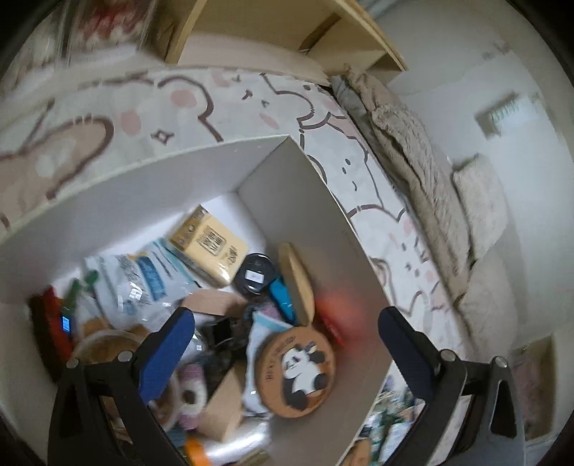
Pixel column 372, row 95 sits 58.8 cm from the camera.
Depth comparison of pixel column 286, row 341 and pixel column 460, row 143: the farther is pixel column 460, row 143.
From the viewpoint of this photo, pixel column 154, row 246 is 18.7 cm away.
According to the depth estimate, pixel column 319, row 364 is 20.8 cm from the camera.
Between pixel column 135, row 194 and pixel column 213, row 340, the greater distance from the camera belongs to pixel column 213, row 340.
